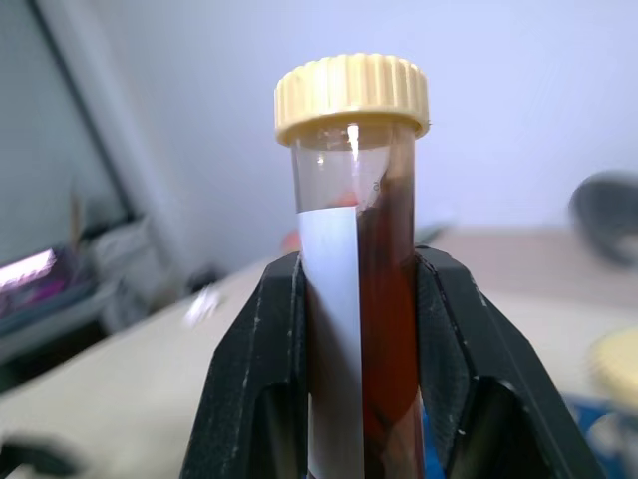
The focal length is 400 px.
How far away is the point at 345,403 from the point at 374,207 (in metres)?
0.039

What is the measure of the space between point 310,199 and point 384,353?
0.033m

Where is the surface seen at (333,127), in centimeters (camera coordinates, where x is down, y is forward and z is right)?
(-2.0, 7.4, 0.4)

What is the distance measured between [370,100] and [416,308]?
42mm

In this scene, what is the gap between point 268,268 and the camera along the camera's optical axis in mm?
81

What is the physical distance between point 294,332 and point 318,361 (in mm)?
18

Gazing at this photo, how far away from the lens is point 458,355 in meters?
0.060

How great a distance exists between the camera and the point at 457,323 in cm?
6.3

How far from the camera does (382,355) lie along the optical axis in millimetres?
75

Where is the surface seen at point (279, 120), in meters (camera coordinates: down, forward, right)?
(-0.023, 0.078, -0.006)

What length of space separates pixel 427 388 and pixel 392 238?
3.0cm

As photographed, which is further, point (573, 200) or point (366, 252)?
point (573, 200)

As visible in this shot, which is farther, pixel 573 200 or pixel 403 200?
pixel 573 200

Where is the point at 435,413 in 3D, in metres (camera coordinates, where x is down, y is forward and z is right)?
(0.032, 0.070, 0.022)

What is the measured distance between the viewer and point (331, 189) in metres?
0.075

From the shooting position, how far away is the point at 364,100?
0.229ft

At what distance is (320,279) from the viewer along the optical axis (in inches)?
2.98

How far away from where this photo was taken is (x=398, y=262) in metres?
0.076

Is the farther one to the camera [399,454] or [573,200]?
[573,200]

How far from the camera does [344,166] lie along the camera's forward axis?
0.074 m
